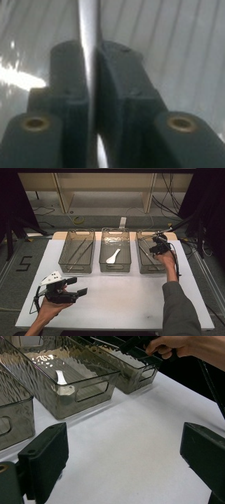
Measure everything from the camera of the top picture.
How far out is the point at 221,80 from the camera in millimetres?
194

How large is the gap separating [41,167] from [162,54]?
14.6cm

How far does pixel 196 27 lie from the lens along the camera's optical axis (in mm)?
200

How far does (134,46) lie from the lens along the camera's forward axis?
193 mm

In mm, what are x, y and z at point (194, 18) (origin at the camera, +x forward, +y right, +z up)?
(201, 46, 38)

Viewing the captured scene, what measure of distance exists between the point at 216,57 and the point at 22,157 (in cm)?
15.9

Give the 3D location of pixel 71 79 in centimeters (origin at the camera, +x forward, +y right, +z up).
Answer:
(8.2, -1.0, 0.1)

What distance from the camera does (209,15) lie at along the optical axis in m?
0.20

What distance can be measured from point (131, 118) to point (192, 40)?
0.436ft

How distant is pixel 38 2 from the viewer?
19.2 cm

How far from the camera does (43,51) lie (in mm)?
186

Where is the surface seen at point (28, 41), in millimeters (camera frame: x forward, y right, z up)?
(186, -47, 24)

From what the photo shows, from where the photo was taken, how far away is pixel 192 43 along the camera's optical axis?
197 mm

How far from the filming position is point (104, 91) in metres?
0.09

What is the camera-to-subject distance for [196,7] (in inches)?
7.98

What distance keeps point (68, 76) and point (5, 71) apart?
4.23 inches
